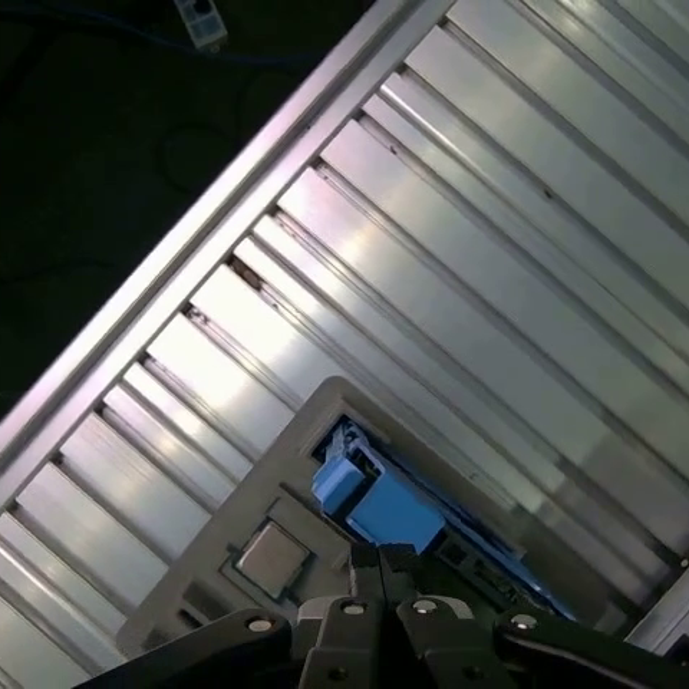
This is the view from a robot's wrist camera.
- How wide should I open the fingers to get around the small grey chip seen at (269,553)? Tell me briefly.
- It measures about 3.2 centimetres.
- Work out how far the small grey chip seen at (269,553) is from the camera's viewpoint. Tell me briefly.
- Approximately 32.6 centimetres.
